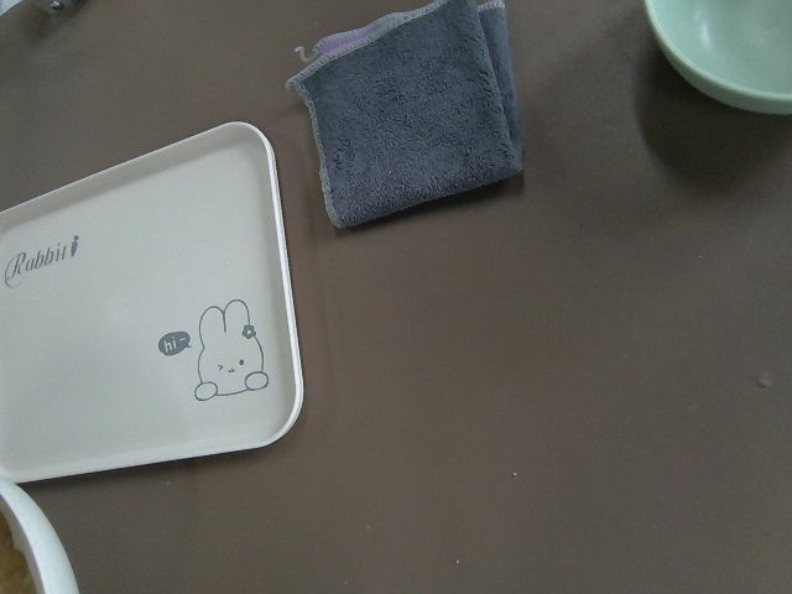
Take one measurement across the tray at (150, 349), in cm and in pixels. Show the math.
Actual size ~ 22.3 cm
Edges: (118, 166), (156, 460)
Size in the image = sqrt((156 - 118)**2 + (460 - 166)**2) = 296 px
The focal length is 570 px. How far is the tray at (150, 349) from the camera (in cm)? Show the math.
Depth = focal length * actual size / size in the image = 570 * 22.3 / 296 = 42.9 cm
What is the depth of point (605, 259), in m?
0.31
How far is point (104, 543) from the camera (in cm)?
40.9
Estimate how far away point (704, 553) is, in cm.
27.3
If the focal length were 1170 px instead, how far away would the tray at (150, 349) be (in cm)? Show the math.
Depth = focal length * actual size / size in the image = 1170 * 22.3 / 296 = 88.1 cm
